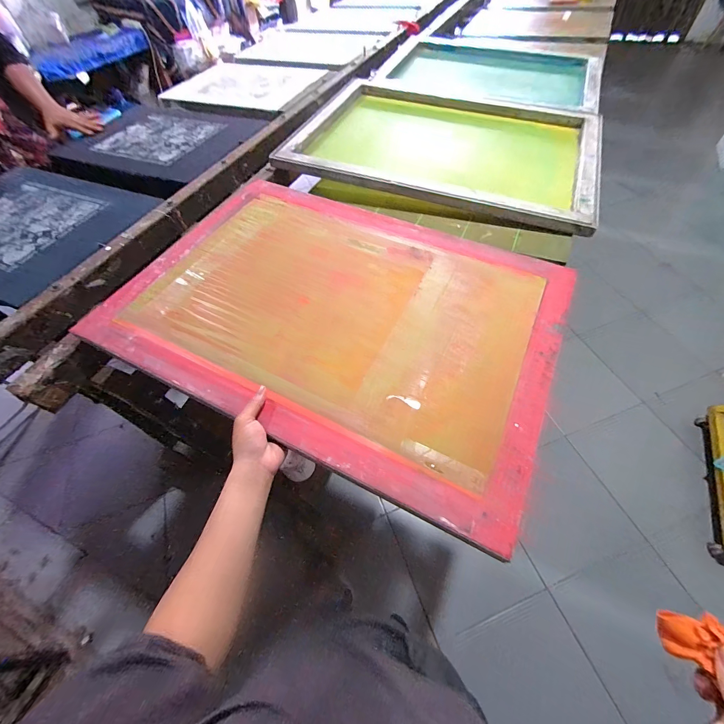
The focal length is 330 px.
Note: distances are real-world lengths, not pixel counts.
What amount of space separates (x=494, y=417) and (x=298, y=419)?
25.1 centimetres

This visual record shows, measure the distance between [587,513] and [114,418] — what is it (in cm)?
200.2

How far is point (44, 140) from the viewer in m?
1.135

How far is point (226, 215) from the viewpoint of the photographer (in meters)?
0.651

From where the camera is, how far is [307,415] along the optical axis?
1.418 ft

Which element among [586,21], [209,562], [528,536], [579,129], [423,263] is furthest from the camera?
[586,21]

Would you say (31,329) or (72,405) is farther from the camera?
(72,405)

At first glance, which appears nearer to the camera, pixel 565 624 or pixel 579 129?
pixel 579 129

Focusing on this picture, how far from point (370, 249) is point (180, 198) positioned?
1.556 ft

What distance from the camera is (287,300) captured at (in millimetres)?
542

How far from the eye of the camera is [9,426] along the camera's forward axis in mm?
1542

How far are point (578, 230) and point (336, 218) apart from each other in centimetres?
47.4

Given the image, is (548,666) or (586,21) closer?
(548,666)

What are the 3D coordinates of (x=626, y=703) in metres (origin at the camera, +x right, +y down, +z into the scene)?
(0.762, 0.984, 0.951)

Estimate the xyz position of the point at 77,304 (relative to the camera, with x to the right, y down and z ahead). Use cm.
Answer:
(-54.2, -10.9, 63.0)

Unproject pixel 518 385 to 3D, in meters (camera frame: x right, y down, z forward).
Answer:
(0.211, 0.031, 0.443)

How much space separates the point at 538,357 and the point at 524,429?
0.116m

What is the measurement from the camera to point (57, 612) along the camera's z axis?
1.110 metres

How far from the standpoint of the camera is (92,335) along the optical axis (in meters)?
0.500

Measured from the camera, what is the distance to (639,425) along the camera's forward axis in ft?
4.604

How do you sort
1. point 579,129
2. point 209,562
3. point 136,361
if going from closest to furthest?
point 209,562 → point 136,361 → point 579,129

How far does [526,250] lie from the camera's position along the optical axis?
0.649 meters

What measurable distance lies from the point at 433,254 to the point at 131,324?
0.502 metres
